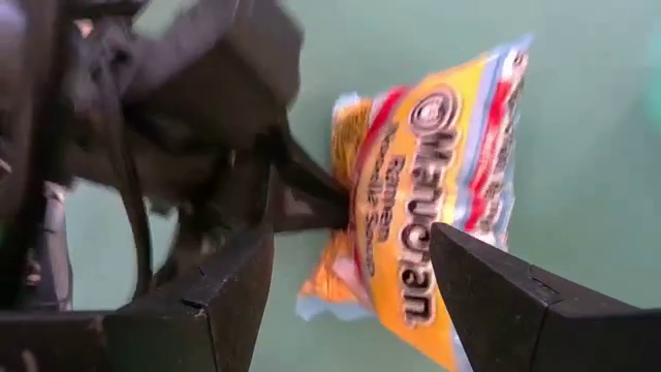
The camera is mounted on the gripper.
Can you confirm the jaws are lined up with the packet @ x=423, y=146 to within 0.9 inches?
No

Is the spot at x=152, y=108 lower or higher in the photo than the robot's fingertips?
In the photo, the spot at x=152, y=108 appears higher than the robot's fingertips.

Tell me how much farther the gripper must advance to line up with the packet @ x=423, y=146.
44 millimeters in the pointing direction.

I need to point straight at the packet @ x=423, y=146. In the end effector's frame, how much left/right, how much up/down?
It's 30 millimeters to the right and 21 millimeters up in the gripper's frame.

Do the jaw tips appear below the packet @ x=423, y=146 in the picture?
Yes.

